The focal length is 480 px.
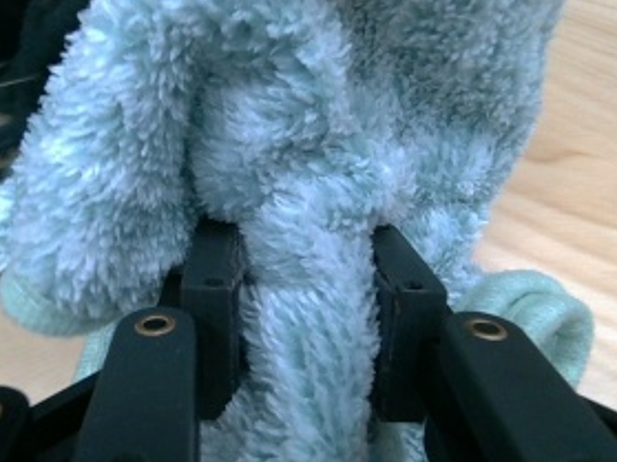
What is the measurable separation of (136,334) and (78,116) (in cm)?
3.6

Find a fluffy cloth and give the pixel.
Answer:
(306, 113)

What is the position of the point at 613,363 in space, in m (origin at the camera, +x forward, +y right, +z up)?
(0.126, 0.074, -0.033)

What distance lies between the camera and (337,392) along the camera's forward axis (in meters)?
0.079

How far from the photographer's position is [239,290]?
85mm

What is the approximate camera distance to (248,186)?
0.085m

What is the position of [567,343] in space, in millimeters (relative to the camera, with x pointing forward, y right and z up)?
(106, 53, -23)

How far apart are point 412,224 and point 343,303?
0.029m

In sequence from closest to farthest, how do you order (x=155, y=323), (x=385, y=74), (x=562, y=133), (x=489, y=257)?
(x=155, y=323), (x=385, y=74), (x=489, y=257), (x=562, y=133)

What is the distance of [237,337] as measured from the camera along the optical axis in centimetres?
8.0

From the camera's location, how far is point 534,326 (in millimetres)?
97

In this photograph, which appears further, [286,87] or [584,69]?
[584,69]

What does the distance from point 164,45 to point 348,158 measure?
37 millimetres

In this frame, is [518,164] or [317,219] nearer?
[317,219]

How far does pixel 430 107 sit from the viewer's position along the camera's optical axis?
9.5 centimetres

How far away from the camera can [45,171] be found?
74mm

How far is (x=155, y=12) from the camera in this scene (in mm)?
68

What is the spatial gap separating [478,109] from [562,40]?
4.64 inches
